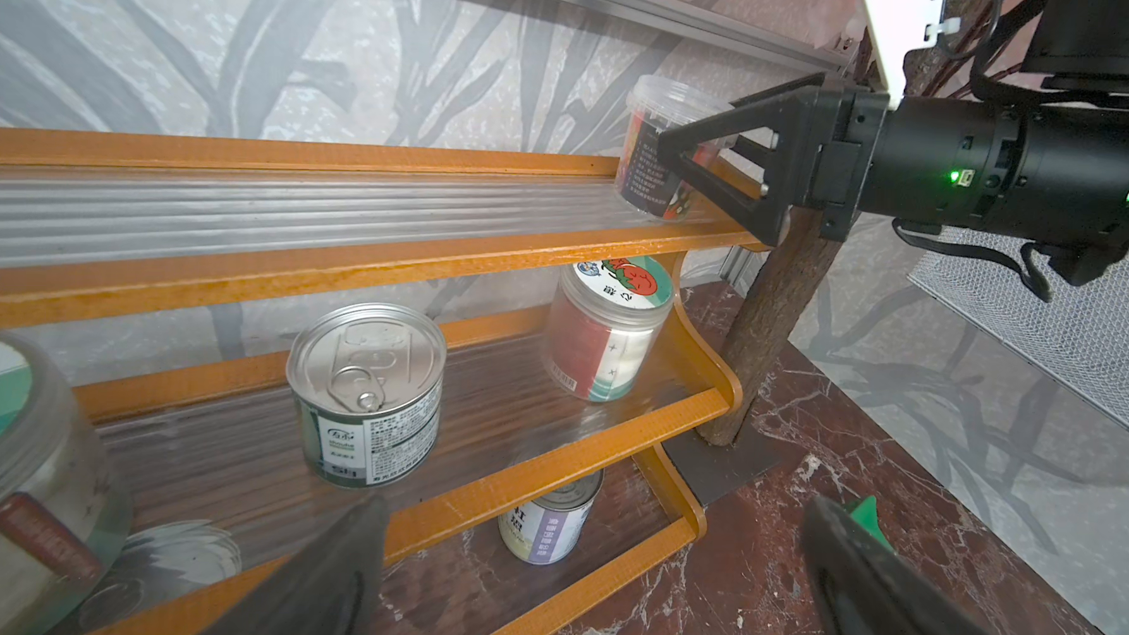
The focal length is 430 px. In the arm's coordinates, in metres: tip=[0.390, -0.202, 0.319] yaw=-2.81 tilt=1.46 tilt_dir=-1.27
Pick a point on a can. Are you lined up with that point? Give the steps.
Can: pixel (367, 392)
Spot straight below the gripper: below the picture
Gap right in the picture: about -0.089 m
Gap up in the picture: about 0.096 m
Picture right, in the arm's axes = (cos(yaw), sin(yaw)) = (cos(-2.81), sin(-2.81)) = (-0.946, -0.326)
Picture up, in the arm's axes = (-sin(yaw), cos(yaw)) = (0.326, -0.946)
Move = gap right * picture right + gap up * picture up = -0.089 * (-0.946, -0.326) + 0.096 * (0.326, -0.946) = (0.115, -0.062) m
Target = tip + move = (0.390, -0.202) + (0.115, -0.062) = (0.505, -0.264) m
Length of the move = sqrt(0.115^2 + (-0.062)^2) = 0.131 m
Lined up (within 0.02 m)? 0.131 >= 0.02, so no
